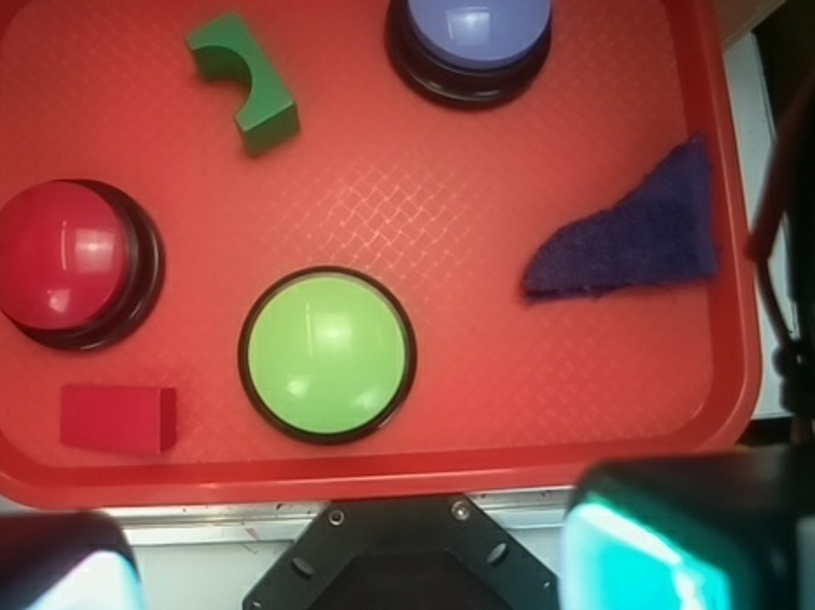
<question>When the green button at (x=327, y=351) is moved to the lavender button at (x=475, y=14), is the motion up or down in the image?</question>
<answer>up</answer>
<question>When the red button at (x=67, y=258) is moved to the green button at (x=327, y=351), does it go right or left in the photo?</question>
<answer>right</answer>
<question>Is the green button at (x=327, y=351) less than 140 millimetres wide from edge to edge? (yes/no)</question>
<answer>yes</answer>
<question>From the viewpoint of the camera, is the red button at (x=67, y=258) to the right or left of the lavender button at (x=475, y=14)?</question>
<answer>left</answer>
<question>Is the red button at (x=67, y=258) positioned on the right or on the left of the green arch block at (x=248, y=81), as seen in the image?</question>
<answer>left</answer>
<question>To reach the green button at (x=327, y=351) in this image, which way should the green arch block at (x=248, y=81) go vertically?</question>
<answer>down</answer>
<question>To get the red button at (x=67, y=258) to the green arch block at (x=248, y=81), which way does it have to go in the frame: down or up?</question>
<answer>up</answer>
